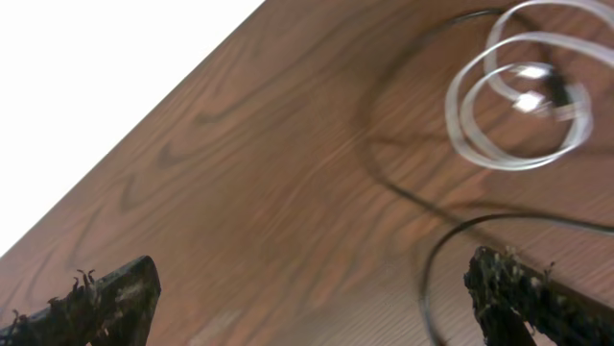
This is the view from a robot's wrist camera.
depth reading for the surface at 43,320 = 0.059 meters
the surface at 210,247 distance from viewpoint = 0.385 meters
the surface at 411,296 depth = 0.296 meters
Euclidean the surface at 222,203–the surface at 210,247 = 0.056 meters
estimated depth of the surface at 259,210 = 0.369 meters
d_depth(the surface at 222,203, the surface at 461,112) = 0.084 meters
